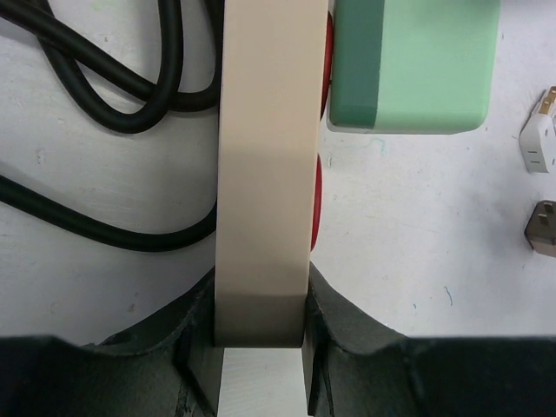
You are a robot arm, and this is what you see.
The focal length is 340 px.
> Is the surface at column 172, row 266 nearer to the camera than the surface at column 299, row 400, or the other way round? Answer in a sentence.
The surface at column 172, row 266 is the nearer one.
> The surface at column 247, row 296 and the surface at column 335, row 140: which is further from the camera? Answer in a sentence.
I think the surface at column 335, row 140.
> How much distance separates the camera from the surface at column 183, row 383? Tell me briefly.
Looks like 72 millimeters.
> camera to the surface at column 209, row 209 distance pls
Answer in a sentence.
Its depth is about 141 millimeters.
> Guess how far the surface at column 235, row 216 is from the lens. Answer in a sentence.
It's 94 millimeters away.
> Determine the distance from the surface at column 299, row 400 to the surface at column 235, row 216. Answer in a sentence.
It comes to 146 millimeters.
